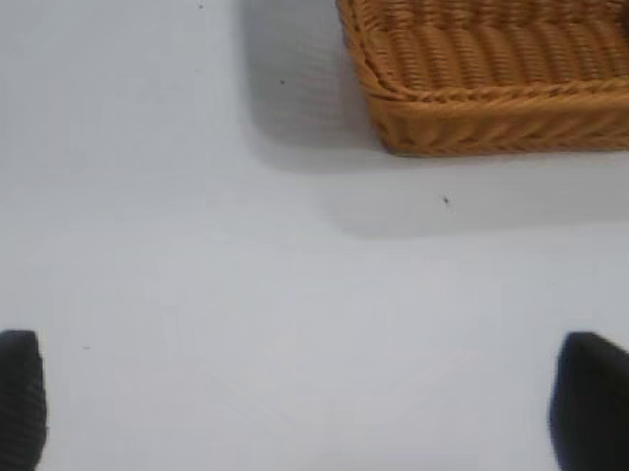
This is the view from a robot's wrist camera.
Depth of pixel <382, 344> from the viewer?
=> around 0.37 m
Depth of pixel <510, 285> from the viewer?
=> around 0.39 m
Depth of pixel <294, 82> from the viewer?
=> around 0.47 m
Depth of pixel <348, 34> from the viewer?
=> around 0.39 m
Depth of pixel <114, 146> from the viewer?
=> around 0.42 m
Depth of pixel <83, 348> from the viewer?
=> around 0.35 m
